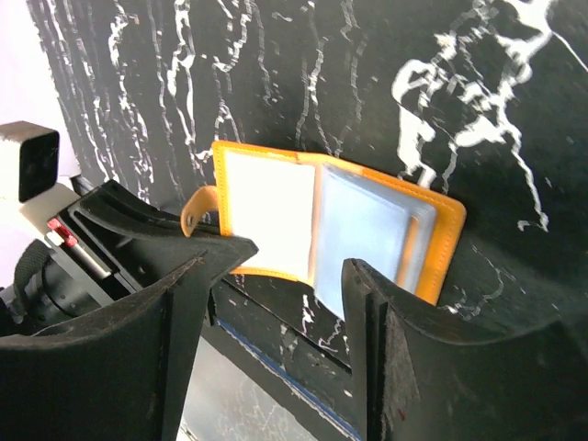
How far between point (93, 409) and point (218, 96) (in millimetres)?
240

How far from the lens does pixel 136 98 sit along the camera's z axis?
357 millimetres

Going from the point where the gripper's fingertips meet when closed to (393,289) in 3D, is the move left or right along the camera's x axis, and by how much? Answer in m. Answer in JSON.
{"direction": "right", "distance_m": 0.036}

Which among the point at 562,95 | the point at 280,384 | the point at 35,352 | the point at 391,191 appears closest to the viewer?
the point at 35,352

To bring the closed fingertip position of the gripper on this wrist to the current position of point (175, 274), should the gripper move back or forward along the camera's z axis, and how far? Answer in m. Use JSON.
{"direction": "back", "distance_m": 0.030}

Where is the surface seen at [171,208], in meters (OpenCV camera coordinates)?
(-0.135, -0.017, 0.397)

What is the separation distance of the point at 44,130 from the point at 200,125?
4.24 inches

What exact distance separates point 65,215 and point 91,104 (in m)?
0.29

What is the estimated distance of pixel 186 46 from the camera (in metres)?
0.27

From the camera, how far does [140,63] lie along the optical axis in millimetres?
328

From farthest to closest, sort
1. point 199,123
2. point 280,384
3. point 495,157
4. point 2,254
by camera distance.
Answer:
1. point 2,254
2. point 280,384
3. point 199,123
4. point 495,157

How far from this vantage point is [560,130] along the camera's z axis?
13.1 centimetres

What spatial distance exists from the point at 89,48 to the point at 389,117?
0.38 m

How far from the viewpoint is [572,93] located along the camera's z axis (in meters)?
0.12

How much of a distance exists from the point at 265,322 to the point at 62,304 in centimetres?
16.9

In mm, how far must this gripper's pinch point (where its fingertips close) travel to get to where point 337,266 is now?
78

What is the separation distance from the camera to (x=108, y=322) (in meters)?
0.08

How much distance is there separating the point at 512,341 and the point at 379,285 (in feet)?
0.21

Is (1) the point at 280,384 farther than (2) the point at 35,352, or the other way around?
(1) the point at 280,384

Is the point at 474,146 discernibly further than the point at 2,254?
No

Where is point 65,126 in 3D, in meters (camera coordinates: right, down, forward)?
(-0.361, -0.154, 0.565)

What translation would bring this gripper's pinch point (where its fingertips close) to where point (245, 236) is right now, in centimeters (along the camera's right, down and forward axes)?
(-2.7, -0.8, 10.8)

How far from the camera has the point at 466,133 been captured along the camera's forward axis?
15.4 cm

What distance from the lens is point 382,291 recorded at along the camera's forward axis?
0.334 ft

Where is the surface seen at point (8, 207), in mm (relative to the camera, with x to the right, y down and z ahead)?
(-178, -10, 222)

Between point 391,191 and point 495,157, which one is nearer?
point 495,157

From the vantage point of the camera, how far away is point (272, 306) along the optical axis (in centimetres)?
32.1
